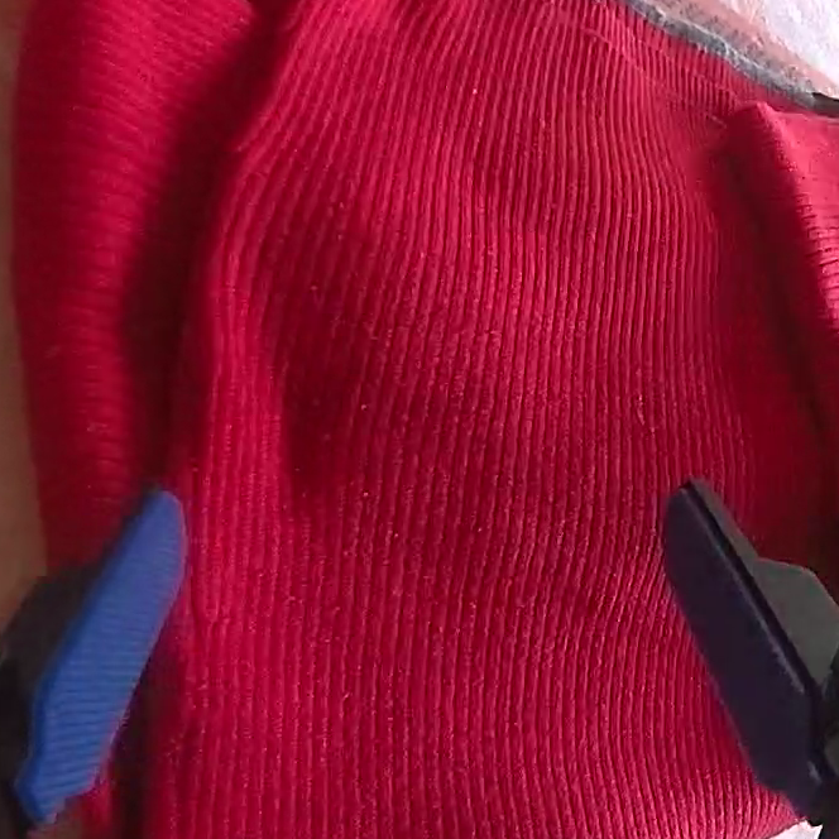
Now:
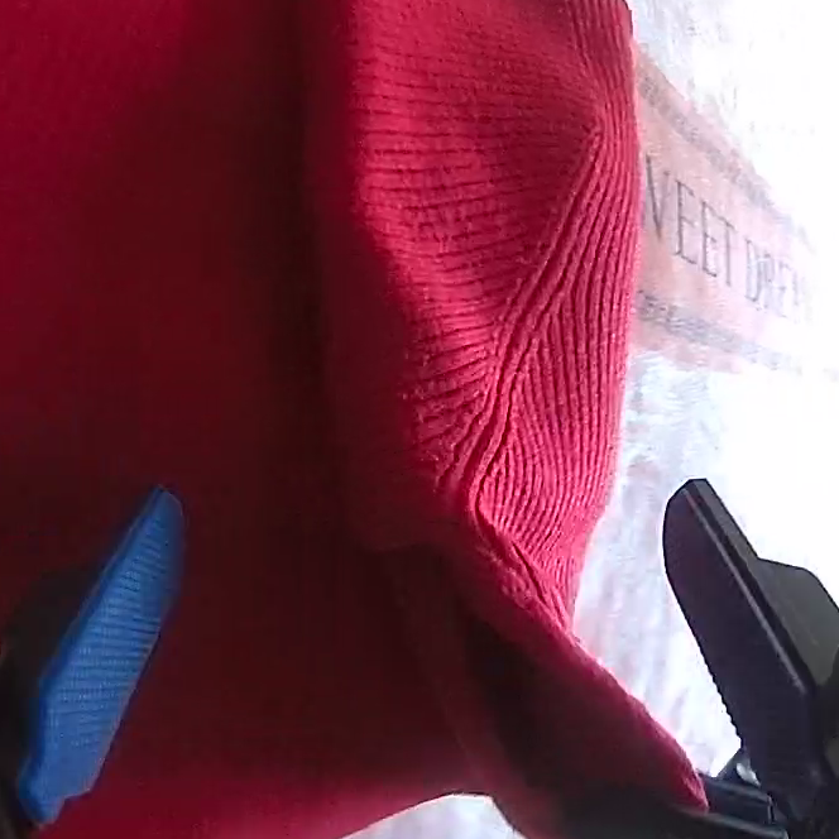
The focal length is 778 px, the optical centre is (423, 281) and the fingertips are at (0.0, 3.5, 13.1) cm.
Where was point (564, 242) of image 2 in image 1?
out of view
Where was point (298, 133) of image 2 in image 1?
[770, 271]
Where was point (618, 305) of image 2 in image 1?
out of view
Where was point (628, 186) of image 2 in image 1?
out of view
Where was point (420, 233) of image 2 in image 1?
out of view
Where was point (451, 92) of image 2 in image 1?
out of view
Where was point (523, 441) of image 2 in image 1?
out of view
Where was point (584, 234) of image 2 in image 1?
out of view
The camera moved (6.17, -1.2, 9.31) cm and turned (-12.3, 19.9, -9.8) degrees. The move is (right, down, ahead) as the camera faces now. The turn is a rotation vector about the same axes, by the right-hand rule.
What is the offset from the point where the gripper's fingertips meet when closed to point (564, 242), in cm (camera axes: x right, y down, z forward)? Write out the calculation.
Match in image 1: out of view, so can't triangulate
Depth ≈ 19.3 cm
Right of the camera = (x − centre x) × depth ÷ focal length = (564 − 423) × 19.3 ÷ 778 = 3.5 cm
Down from the camera = (y − centre y) × depth ÷ focal length = (242 − 281) × 19.3 ÷ 778 = -1.0 cm
Offset = (right, down, depth) − fingertips = (3.5, -1.0, 19.3) − (0.0, 3.5, 13.1) = (3.5, -4.5, 6.2) cm
Between the fingers? no
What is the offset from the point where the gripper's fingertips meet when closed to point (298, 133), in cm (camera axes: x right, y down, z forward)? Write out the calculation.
Match in image 1: (770, 271)
Lens distortion: too large to triangulate
Depth ≈ 17.3 cm
Right of the camera = (x − centre x) × depth ÷ focal length = (298 − 423) × 17.3 ÷ 778 = -2.8 cm
Down from the camera = (y − centre y) × depth ÷ focal length = (133 − 281) × 17.3 ÷ 778 = -3.3 cm
Offset = (right, down, depth) − fingertips = (-2.8, -3.3, 17.3) − (0.0, 3.5, 13.1) = (-2.8, -6.8, 4.2) cm
Between the fingers? no
